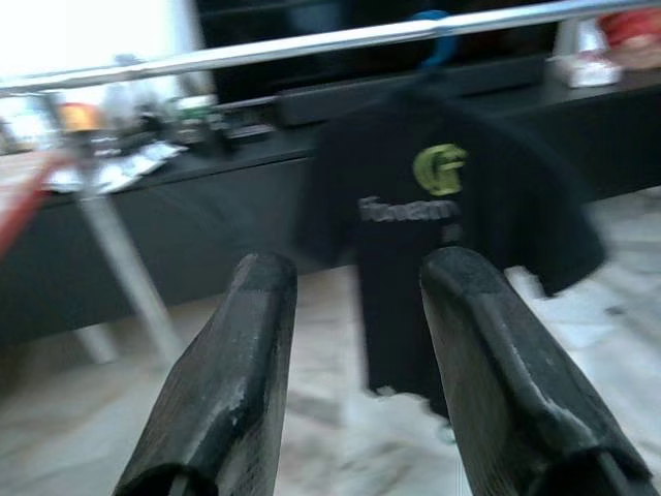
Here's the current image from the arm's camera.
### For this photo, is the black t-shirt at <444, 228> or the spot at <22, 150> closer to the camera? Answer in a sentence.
Of the black t-shirt at <444, 228> and the spot at <22, 150>, the camera is closer to the black t-shirt at <444, 228>.

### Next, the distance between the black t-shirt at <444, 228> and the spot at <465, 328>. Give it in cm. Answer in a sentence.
From the black t-shirt at <444, 228> to the spot at <465, 328> it is 52.6 centimetres.

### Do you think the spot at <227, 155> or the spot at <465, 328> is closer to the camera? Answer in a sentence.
Between the spot at <227, 155> and the spot at <465, 328>, the lens is nearest to the spot at <465, 328>.

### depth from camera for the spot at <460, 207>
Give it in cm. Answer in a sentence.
The range from the camera to the spot at <460, 207> is 55.4 centimetres.

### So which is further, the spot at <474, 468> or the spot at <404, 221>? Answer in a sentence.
From the camera's viewpoint, the farther of the spot at <474, 468> and the spot at <404, 221> is the spot at <404, 221>.

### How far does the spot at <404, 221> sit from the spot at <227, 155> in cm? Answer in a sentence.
The distance from the spot at <227, 155> to the spot at <404, 221> is 47.8 centimetres.

